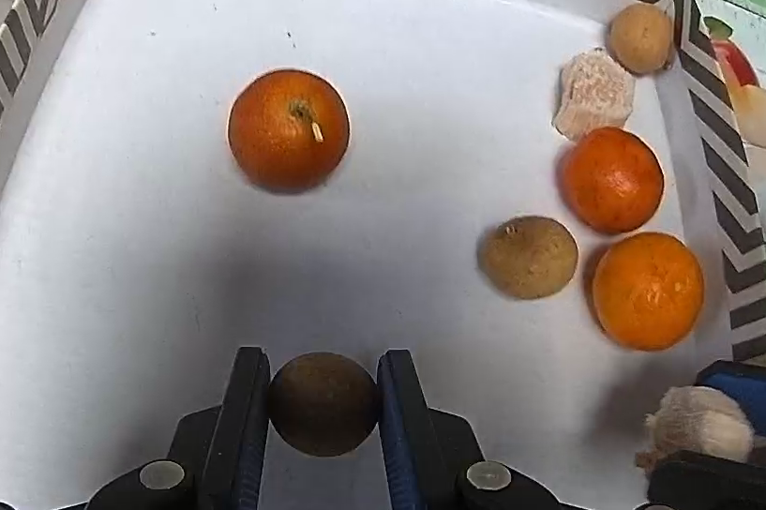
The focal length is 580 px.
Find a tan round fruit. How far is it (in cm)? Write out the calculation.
Pixel: (527, 256)
Edges: (528, 216), (528, 299)
Size in pixels = 299 − 216 = 83 px
Real size ≈ 2.2 cm
Distance = focal length × real size / size in pixels = 580 × 2.2 / 83 = 15.4 cm
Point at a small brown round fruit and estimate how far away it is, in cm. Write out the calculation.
Pixel: (324, 399)
Edges: (322, 352), (322, 456)
Size in pixels = 456 − 352 = 104 px
Real size ≈ 2.1 cm
Distance = focal length × real size / size in pixels = 580 × 2.1 / 104 = 11.7 cm
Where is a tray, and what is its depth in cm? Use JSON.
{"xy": [90, 264], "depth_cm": 14.4}
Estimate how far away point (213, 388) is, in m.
0.14
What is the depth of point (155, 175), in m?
0.16
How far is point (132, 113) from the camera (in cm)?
16.2
